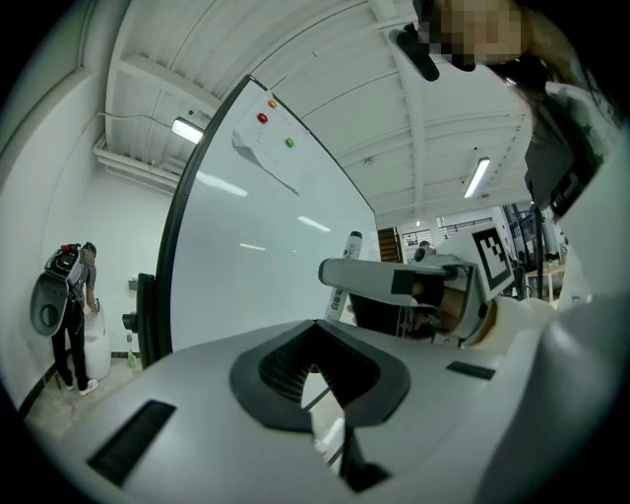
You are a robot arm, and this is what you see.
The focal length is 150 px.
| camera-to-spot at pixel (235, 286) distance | 204 mm |
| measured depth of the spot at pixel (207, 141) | 180 mm |
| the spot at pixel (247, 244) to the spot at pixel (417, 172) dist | 2829 mm |
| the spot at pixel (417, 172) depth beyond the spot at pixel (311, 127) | 549 mm |
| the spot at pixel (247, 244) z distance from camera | 231 mm |
